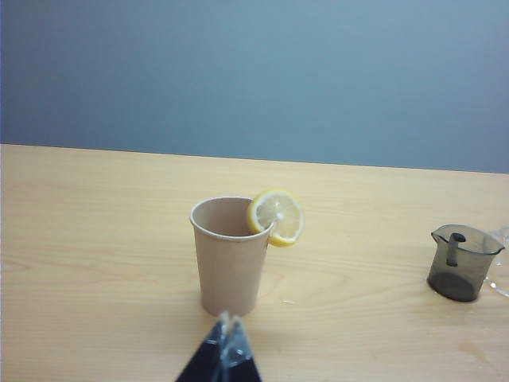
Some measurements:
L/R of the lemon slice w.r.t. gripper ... right
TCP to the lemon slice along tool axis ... 0.199 metres
